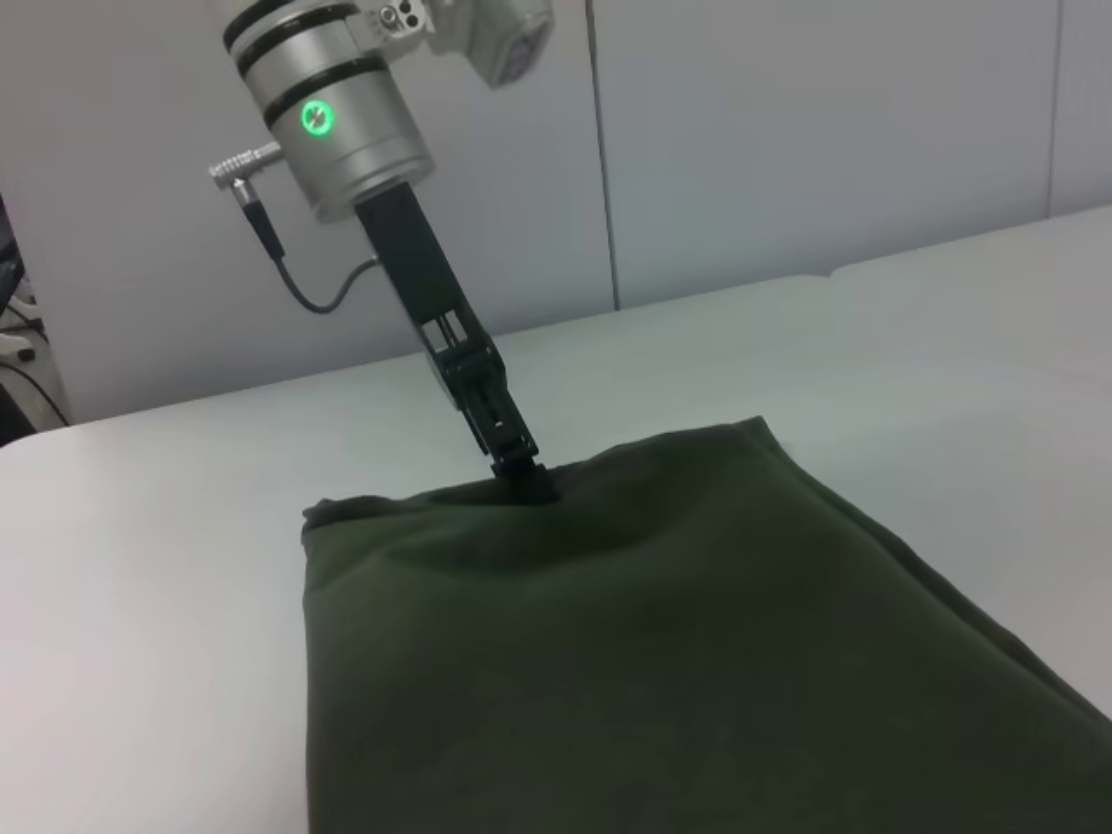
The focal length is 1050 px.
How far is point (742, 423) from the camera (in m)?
0.559
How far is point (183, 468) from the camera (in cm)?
60.9
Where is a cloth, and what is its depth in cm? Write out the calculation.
Position in the image: (692, 643)
Endpoints: (308, 627), (998, 627)
Size in the image = 998 - 308 = 690 px
Real size ≈ 26.0 cm
Depth = focal length * real size / size in the image = 1050 * 26.0 / 690 = 39.6 cm
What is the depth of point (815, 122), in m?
0.815
